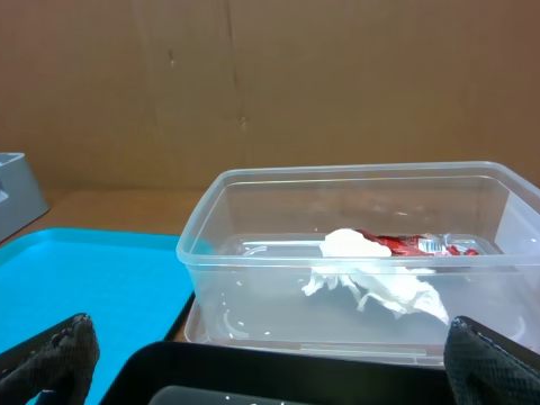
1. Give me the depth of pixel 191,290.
About 15.7 inches from the camera.
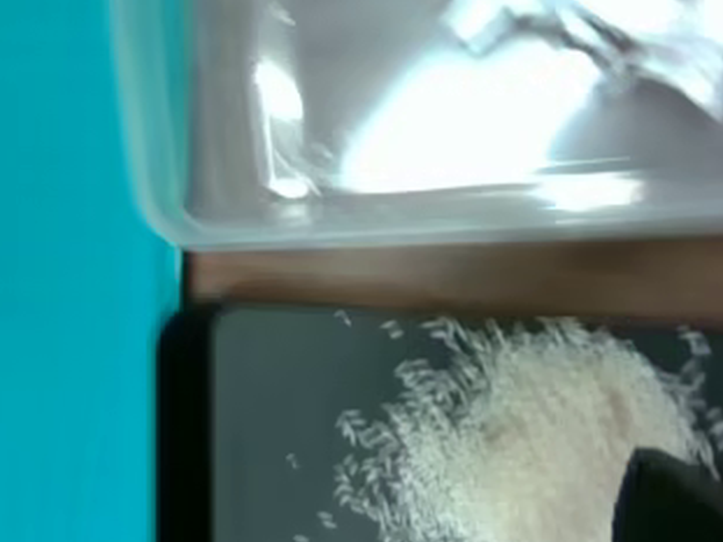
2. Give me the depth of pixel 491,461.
About 12.7 inches from the camera.
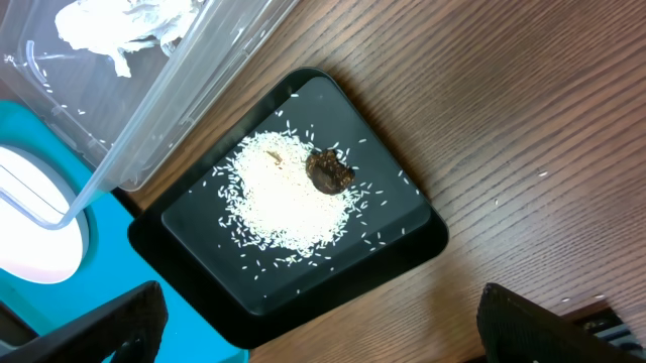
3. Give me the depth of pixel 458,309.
About 13.0 inches from the camera.
